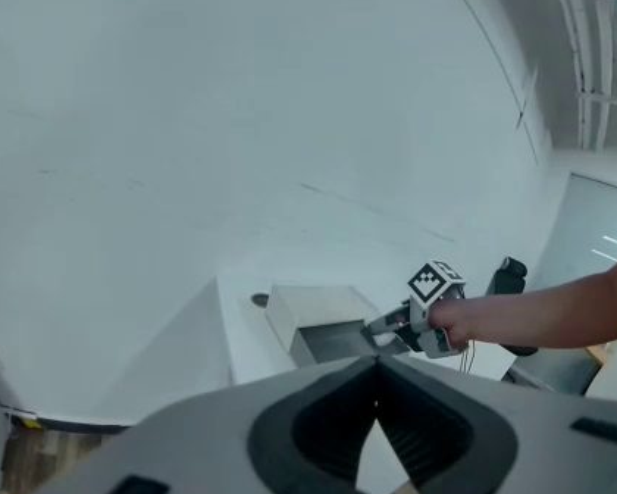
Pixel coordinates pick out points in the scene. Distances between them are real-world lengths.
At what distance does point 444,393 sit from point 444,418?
0.010m

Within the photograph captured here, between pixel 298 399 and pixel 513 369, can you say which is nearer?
pixel 298 399

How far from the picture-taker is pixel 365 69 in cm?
53.4

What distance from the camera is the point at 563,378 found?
1063 mm

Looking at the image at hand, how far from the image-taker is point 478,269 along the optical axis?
129.4 centimetres

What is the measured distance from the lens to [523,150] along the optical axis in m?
0.993

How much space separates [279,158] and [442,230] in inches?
32.50

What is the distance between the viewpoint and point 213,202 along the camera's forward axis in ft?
1.815

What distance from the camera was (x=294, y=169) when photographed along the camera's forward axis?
0.598 meters

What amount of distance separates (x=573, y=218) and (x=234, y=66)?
2.750 metres

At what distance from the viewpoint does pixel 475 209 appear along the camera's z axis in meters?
0.991

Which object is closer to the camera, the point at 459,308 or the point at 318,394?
the point at 318,394

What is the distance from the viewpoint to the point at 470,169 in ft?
2.801

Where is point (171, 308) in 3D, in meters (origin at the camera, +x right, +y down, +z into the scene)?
(-0.387, 0.163, 0.596)

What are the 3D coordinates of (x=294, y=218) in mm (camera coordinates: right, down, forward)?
(-41, -83, 655)

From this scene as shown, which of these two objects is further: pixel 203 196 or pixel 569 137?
pixel 569 137

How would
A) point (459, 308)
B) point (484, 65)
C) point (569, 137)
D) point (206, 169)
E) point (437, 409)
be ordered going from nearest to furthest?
point (437, 409) < point (459, 308) < point (206, 169) < point (484, 65) < point (569, 137)

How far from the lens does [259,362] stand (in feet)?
1.197

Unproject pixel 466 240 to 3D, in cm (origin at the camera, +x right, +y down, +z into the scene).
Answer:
(90.9, -4.3, 107.1)

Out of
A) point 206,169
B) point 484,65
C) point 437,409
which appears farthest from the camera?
point 484,65

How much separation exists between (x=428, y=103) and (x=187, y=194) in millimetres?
814

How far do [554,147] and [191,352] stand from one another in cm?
317.4

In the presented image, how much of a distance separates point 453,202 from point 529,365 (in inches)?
86.73
